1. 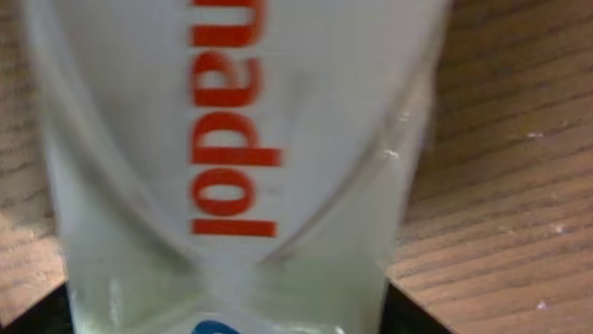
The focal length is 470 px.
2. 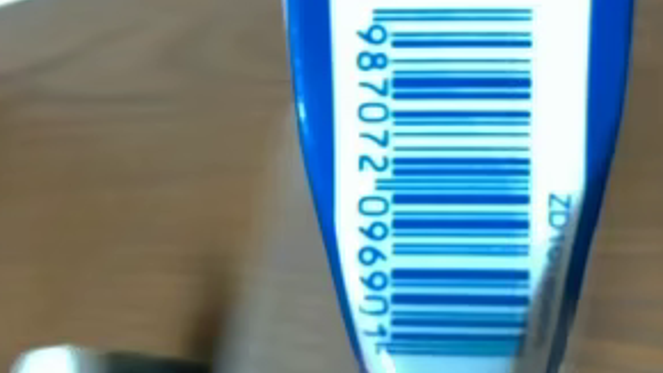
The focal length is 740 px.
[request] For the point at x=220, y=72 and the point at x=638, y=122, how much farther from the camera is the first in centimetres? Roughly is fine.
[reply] 22 cm.
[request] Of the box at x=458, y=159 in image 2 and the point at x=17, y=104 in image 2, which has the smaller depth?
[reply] I'd say the box at x=458, y=159 in image 2.
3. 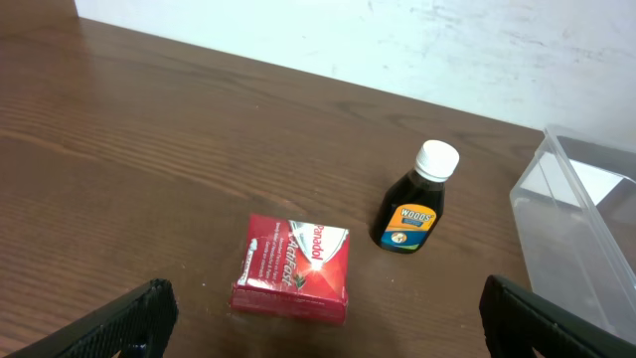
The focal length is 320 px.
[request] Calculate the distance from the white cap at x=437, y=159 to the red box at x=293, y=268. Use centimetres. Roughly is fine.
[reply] 14 cm or so.
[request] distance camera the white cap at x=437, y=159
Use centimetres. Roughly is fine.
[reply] The camera is 25 cm from the white cap at x=437, y=159.
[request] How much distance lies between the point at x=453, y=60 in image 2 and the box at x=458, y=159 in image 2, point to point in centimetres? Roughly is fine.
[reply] About 1 cm.
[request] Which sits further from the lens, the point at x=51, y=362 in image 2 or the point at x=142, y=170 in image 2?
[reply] Farther: the point at x=142, y=170 in image 2
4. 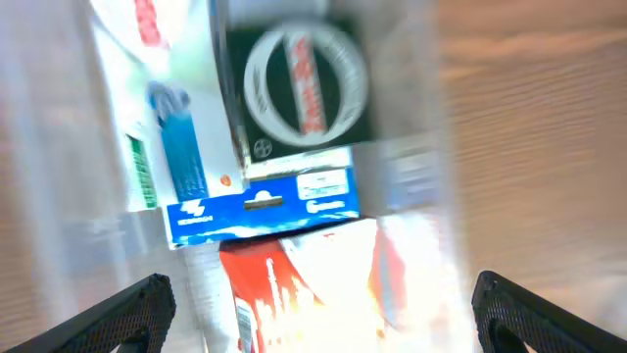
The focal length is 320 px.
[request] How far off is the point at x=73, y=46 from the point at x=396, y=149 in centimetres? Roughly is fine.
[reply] Looks like 20 cm.
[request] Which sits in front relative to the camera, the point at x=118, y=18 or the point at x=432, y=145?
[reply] The point at x=118, y=18 is closer to the camera.
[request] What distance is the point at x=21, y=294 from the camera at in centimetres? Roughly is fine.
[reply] Depth: 18 cm.
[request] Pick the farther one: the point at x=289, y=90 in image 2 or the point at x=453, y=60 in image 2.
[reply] It would be the point at x=289, y=90 in image 2.
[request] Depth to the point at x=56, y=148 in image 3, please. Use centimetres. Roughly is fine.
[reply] 34 cm or so.
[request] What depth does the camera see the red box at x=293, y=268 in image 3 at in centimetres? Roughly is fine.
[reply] I'd say 24 cm.
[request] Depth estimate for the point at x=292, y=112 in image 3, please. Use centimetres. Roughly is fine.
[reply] Maybe 48 cm.
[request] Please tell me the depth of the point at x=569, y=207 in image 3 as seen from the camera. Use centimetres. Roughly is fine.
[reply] Maybe 29 cm.
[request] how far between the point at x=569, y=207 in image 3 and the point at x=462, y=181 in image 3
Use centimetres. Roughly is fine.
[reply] Looks like 14 cm.
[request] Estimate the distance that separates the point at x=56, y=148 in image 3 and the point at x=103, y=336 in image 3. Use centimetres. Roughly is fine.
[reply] Close to 36 cm.
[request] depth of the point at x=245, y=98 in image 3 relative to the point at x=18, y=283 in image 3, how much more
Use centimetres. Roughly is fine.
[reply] Approximately 26 cm.
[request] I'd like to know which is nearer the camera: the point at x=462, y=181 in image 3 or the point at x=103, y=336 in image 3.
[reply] Closer: the point at x=103, y=336 in image 3
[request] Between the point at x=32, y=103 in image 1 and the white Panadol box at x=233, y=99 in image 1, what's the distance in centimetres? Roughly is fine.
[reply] That's roughly 4 cm.
